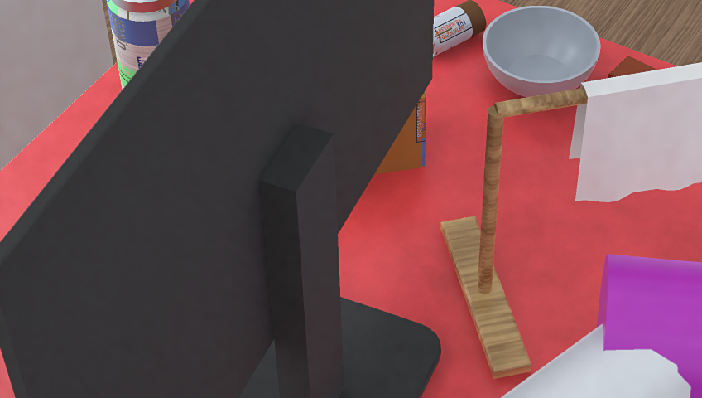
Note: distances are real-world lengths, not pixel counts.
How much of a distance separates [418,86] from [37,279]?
1.797ft

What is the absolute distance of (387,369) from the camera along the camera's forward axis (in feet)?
3.870

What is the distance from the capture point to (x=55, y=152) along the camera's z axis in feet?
4.472

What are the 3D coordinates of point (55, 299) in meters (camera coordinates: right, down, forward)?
(-0.143, 0.049, 0.742)

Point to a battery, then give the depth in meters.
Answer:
[457, 26], 1.426 meters

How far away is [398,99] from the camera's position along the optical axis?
1173mm

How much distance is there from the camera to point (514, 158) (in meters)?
1.346

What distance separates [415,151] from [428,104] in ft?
0.280

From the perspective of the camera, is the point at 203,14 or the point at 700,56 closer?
the point at 203,14

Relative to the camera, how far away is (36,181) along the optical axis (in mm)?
1340

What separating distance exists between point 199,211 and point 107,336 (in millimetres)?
103

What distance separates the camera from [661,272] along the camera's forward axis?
79.0 cm

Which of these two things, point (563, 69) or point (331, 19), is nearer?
point (331, 19)

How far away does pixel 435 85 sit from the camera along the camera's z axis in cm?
141.2

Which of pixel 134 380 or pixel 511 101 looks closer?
pixel 134 380

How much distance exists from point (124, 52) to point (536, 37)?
0.381 meters

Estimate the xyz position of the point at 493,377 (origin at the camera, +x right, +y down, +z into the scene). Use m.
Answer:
(0.110, 0.137, 1.180)

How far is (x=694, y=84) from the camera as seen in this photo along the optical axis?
1.100 meters
